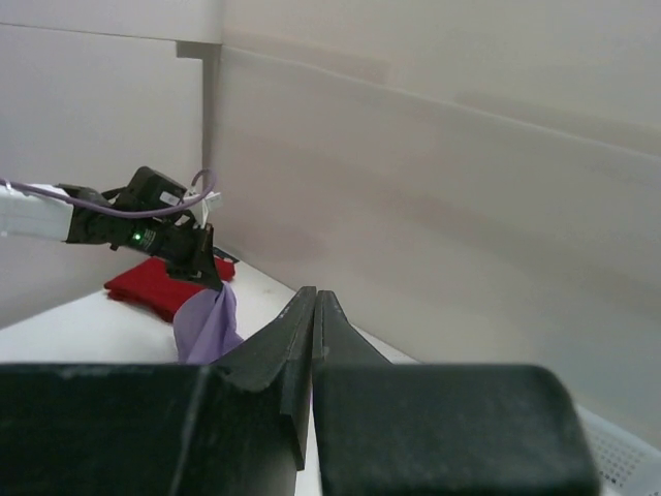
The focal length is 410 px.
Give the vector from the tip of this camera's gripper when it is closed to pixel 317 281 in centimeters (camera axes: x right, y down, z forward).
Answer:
(-2.7, 5.2, 87.3)

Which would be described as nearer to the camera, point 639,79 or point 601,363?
point 639,79

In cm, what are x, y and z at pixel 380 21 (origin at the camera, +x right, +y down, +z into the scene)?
(9.2, -43.2, 74.3)

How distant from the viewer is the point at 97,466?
30mm

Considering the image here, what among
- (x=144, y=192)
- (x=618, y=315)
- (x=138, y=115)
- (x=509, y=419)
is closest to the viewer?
(x=509, y=419)

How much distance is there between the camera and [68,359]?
2.493ft

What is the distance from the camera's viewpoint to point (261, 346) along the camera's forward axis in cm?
9.0

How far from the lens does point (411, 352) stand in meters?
0.927

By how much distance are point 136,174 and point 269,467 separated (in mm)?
573

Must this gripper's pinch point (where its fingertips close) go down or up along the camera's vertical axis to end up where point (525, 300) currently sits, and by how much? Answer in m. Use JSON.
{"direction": "down", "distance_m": 0.069}

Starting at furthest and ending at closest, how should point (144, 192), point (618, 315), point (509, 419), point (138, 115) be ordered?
point (138, 115)
point (618, 315)
point (144, 192)
point (509, 419)

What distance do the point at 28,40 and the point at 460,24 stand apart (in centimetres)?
70.6

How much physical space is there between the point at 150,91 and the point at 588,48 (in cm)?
81.5

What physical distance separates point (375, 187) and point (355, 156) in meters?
0.078

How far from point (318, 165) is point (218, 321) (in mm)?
421

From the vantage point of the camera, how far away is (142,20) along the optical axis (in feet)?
2.581

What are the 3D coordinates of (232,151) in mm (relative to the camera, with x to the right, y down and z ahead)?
(-255, -267, 1051)

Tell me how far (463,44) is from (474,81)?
0.063 m

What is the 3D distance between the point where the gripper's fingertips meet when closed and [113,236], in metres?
0.484

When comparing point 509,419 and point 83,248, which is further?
point 83,248

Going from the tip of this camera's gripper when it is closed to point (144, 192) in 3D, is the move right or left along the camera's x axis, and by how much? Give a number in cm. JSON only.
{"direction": "left", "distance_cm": 25.3}

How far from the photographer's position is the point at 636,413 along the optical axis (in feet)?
2.296

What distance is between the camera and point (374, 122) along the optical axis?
2.652ft

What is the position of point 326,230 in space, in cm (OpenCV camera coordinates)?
(-0.9, -5.5, 95.8)

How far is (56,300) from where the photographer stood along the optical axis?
0.888m

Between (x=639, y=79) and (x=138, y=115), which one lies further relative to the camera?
(x=138, y=115)

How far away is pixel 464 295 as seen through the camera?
2.671 feet
